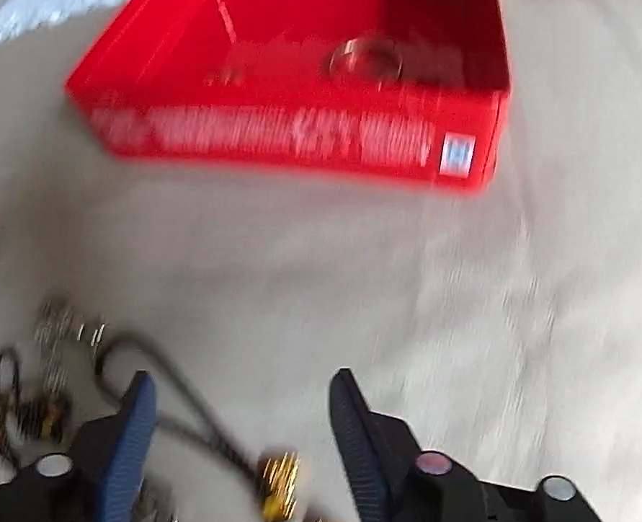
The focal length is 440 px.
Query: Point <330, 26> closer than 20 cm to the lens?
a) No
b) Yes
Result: a
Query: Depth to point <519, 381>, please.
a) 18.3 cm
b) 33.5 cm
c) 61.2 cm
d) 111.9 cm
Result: a
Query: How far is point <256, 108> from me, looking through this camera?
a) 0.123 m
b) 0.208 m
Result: b
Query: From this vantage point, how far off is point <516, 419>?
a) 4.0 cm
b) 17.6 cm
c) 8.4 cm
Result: b
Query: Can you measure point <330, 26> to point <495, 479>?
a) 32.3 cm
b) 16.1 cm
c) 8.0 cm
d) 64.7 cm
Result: a
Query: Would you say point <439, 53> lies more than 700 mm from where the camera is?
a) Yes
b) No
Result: b
